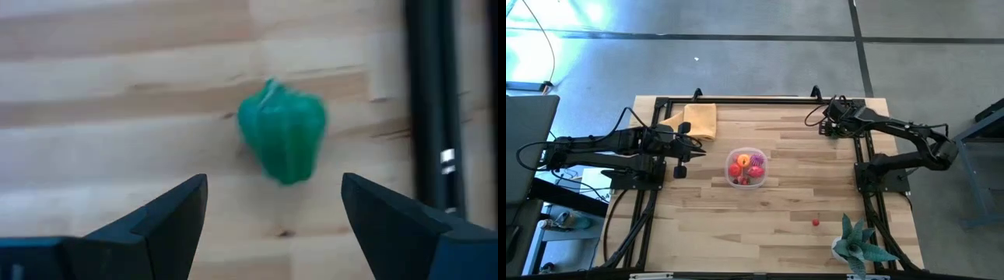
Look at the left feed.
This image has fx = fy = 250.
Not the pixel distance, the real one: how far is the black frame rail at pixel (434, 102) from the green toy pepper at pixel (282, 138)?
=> 10.0 cm.
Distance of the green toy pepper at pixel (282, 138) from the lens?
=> 13.5 cm.
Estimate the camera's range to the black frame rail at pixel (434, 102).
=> 15.5 cm.
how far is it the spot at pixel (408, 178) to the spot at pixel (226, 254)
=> 13.3 cm.
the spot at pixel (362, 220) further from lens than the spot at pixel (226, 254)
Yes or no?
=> No.
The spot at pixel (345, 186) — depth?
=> 10.4 cm.
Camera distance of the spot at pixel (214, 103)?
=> 17.1 cm.
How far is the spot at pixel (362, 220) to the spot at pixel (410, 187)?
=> 10.3 cm.
